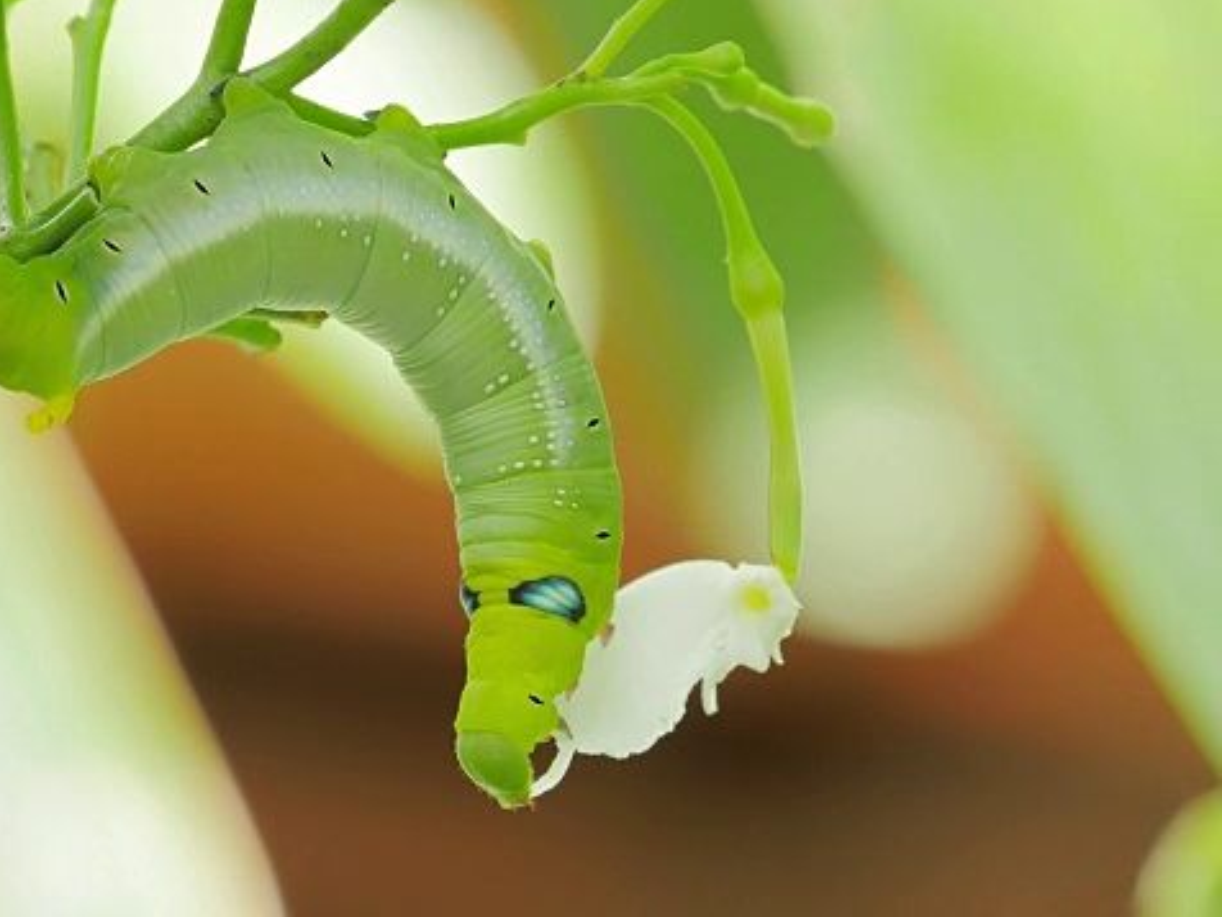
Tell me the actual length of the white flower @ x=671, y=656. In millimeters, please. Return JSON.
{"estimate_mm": 21}
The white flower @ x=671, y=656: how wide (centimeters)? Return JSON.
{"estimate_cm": 1.0}
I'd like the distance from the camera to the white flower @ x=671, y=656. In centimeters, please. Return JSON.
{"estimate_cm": 18.1}
